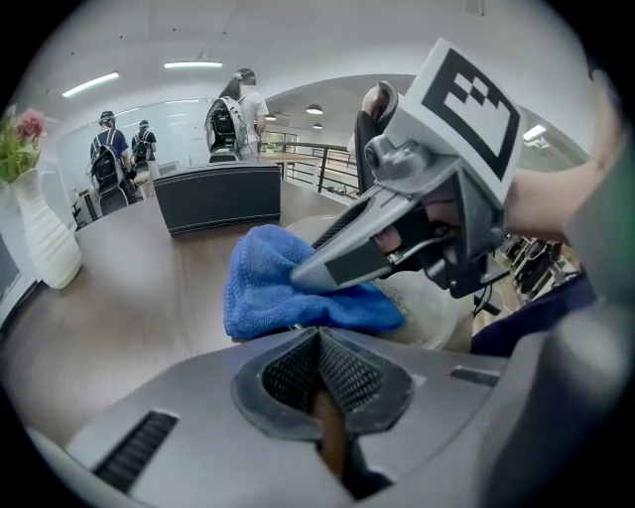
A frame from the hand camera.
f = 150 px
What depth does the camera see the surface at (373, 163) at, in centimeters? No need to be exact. 12 cm
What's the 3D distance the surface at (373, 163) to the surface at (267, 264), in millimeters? 131 mm
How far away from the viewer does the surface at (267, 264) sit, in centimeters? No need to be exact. 13 cm
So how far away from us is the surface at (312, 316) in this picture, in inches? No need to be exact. 4 in
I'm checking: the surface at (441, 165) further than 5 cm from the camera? Yes
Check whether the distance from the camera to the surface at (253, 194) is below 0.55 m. Yes
